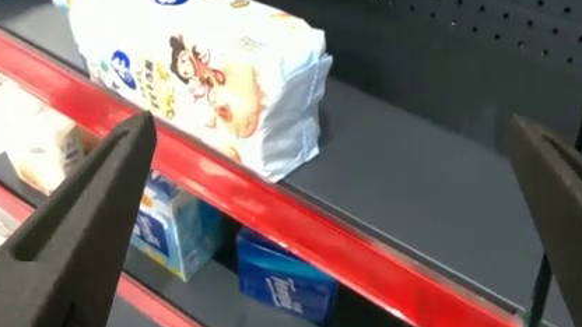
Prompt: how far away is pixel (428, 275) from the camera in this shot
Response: Around 29.4 cm.

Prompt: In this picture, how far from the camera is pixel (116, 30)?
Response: 33.2 cm from the camera.

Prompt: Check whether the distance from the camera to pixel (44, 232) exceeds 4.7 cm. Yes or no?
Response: yes

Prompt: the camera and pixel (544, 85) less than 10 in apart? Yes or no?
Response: no

